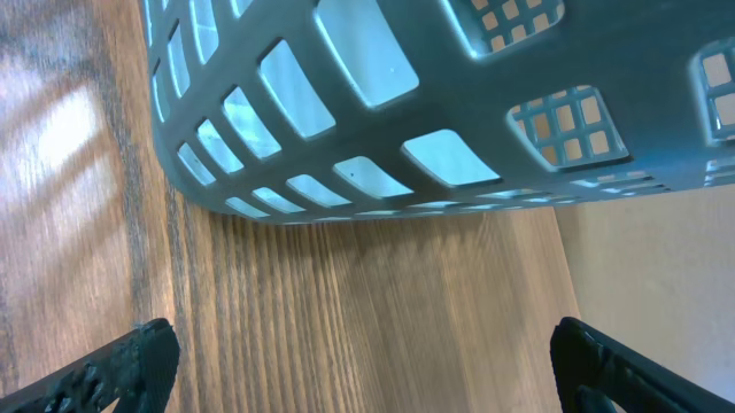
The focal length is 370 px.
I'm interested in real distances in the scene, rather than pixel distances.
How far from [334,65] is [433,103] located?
2.0 cm

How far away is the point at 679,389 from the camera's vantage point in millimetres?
61

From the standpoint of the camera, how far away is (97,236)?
149 millimetres

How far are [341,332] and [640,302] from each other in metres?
0.529

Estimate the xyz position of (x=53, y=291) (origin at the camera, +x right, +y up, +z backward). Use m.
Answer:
(-0.116, -0.031, -0.136)

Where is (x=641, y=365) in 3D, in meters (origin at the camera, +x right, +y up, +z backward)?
(0.050, -0.029, -0.068)

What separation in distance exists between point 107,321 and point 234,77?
0.120 m

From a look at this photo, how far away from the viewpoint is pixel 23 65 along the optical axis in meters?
0.143

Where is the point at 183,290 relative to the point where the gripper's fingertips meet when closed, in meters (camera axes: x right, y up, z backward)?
(-0.084, -0.004, -0.074)

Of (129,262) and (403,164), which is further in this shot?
(129,262)

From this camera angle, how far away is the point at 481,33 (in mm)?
393

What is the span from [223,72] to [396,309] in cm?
22.0

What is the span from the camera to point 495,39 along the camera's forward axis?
1.279 ft

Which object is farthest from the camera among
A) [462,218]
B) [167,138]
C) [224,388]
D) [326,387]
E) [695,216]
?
[695,216]

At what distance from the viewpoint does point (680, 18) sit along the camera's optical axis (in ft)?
0.128

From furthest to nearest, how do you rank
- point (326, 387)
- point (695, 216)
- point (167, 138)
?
point (695, 216) → point (326, 387) → point (167, 138)

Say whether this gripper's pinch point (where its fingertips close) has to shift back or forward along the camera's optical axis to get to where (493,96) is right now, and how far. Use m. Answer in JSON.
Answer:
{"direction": "back", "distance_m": 0.039}

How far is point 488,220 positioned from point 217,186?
336 millimetres

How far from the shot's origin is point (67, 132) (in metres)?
0.149

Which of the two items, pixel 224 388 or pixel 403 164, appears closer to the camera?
pixel 403 164

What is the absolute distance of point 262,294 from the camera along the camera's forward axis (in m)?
0.198

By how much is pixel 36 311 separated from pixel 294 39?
14.0cm

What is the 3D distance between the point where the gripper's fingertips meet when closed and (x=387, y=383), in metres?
0.178

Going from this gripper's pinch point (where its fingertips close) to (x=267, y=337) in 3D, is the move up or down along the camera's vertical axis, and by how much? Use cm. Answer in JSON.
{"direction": "down", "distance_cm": 3.5}

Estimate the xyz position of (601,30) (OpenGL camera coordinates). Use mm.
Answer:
(27, 21, -43)

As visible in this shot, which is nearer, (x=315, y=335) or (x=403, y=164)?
(x=403, y=164)

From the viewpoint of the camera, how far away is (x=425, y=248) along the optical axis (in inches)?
12.41
